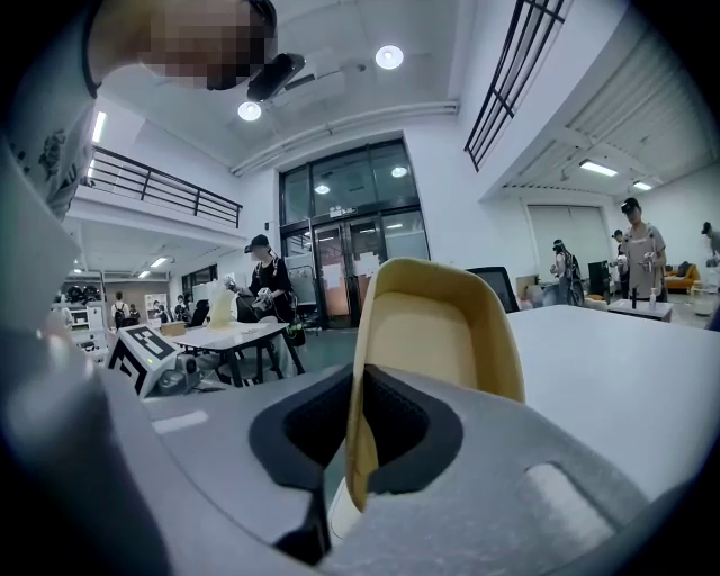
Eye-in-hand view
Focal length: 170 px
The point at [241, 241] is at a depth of 3.913 metres.
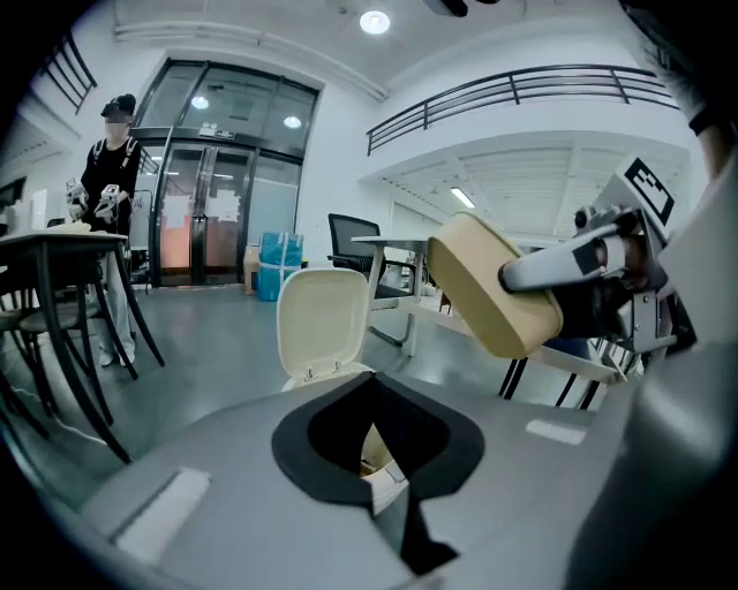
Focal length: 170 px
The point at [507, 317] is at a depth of 0.112 metres.
